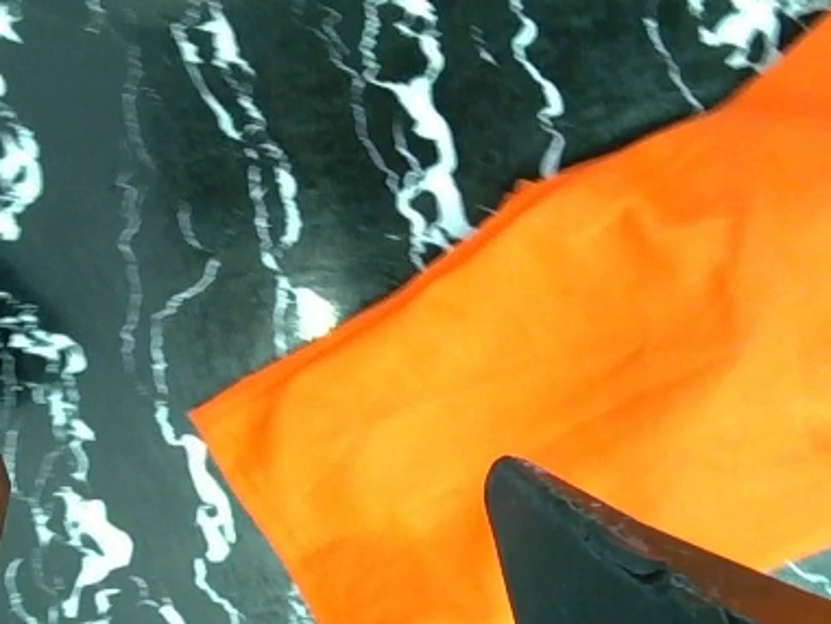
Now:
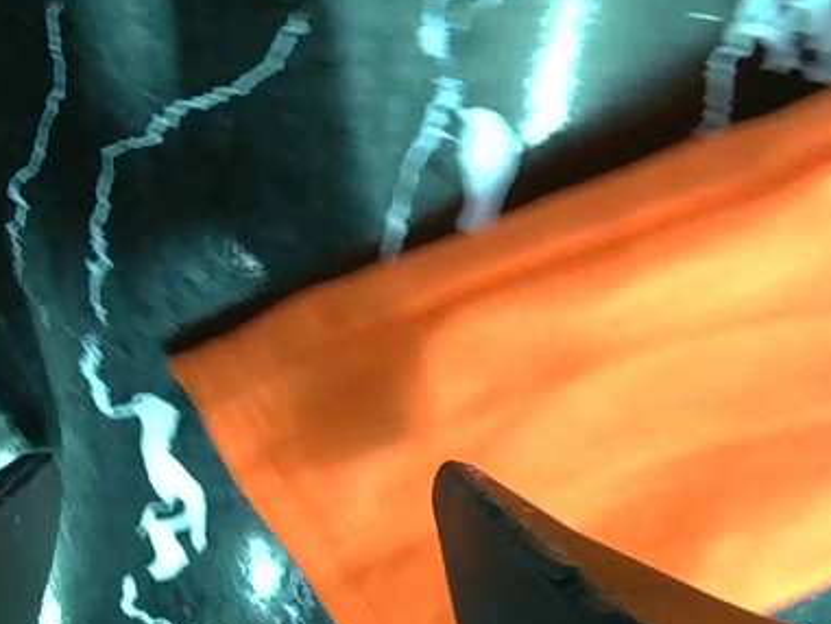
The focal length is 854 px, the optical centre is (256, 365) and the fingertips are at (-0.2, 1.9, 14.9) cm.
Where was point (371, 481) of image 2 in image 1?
[294, 486]
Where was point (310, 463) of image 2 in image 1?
[261, 473]
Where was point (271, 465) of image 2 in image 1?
[243, 475]
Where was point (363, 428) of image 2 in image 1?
[277, 448]
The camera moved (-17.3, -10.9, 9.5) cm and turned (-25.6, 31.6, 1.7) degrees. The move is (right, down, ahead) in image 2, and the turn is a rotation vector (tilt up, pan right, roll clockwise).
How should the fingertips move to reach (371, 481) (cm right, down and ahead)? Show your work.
Match in image 1: (294, 486)
Lens distortion: small
Corrected for the turn = (294, 486) rotated by (25.6, -31.6, -1.7) degrees = (-240, 80)
Shift in x = -240 − 371 = -611 px
Pixels from centre = -240 − 256 = -496 px
Depth = (focal length × move right − pixels from centre × move ahead) ÷ shift = (854 × (-17.3) − (-496) × 9.5) ÷ (-611) = (-14774.2 − (-4712)) ÷ (-611) = -10062.2 ÷ (-611) = 16.5 cm
Right of the camera = (x − centre x) × depth ÷ focal length = (371 − 256) × 16.5 ÷ 854 = 2.2 cm
Down from the camera = (y − centre y) × depth ÷ focal length = (481 − 365) × 16.5 ÷ 854 = 2.2 cm
From the fingertips = (right, down, depth) − fingertips = (2.2, 2.2, 16.5) − (-0.2, 1.9, 14.9) = (2.4, 0.3, 1.6) cm
Between the fingers? maybe
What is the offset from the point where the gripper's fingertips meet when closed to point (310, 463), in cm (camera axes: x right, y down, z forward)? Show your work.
Match in image 1: (261, 473)
Lens distortion: small
Corrected for the turn = (261, 473) rotated by (25.6, -31.6, -1.7) degrees = (-288, 62)
Shift in x = -288 − 310 = -598 px
Pixels from centre = -288 − 256 = -544 px
Depth = (focal length × move right − pixels from centre × move ahead) ÷ shift = (854 × (-17.3) − (-544) × 9.5) ÷ (-598) = (-14774.2 − (-5168)) ÷ (-598) = -9606.2 ÷ (-598) = 16.1 cm
Right of the camera = (x − centre x) × depth ÷ focal length = (310 − 256) × 16.1 ÷ 854 = 1.0 cm
Down from the camera = (y − centre y) × depth ÷ focal length = (463 − 365) × 16.1 ÷ 854 = 1.8 cm
From the fingertips = (right, down, depth) − fingertips = (1.0, 1.8, 16.1) − (-0.2, 1.9, 14.9) = (1.2, -0.1, 1.2) cm
Between the fingers? maybe
